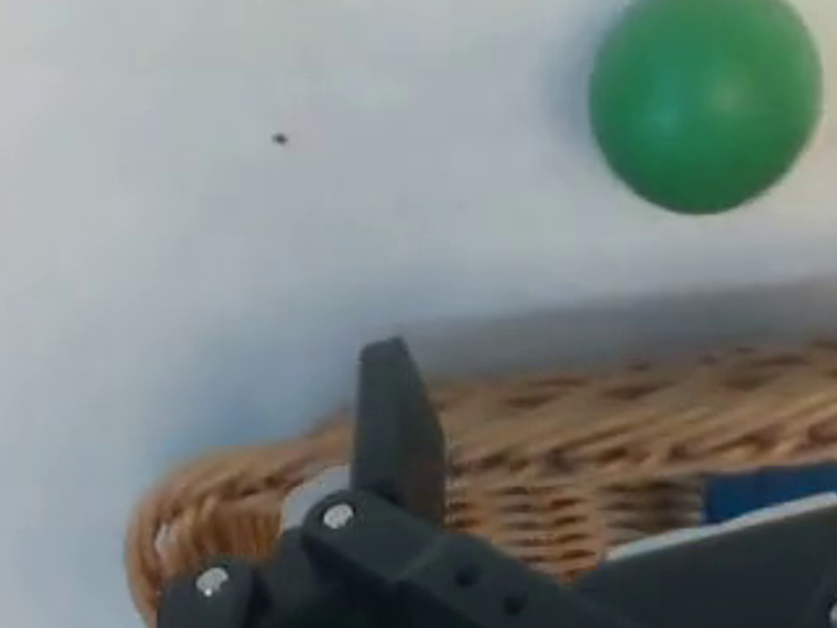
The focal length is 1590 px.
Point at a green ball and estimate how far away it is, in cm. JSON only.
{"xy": [710, 69], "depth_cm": 28.6}
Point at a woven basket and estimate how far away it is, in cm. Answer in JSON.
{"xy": [571, 461], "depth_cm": 31.6}
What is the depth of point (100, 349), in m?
0.39
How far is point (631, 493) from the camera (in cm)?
38.2
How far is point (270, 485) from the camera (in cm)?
32.8
